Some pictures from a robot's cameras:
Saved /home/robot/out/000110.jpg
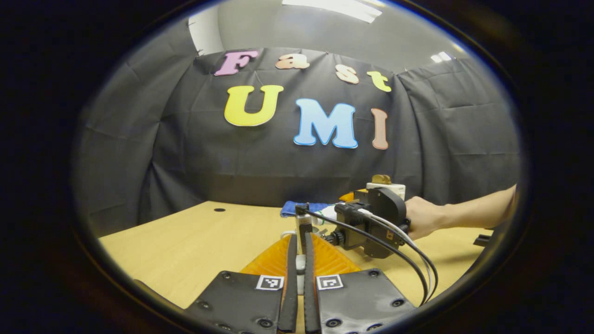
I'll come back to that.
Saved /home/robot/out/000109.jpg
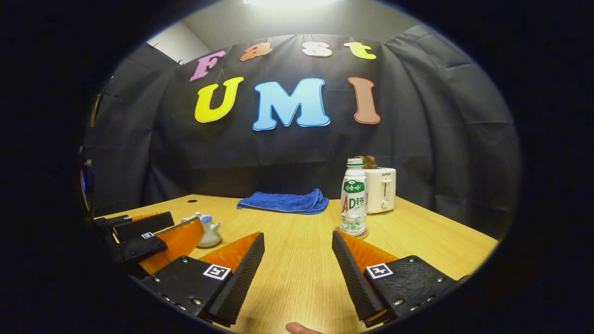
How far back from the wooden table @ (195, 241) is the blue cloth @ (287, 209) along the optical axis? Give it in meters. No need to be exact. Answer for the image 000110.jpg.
roughly 0.36 meters
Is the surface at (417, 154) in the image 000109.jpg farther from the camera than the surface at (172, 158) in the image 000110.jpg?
no
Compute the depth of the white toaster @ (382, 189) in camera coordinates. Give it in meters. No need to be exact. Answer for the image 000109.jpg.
roughly 0.40 meters
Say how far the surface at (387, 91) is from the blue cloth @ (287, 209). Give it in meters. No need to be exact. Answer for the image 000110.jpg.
roughly 1.19 meters
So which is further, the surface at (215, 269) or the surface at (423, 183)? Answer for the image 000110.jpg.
the surface at (423, 183)
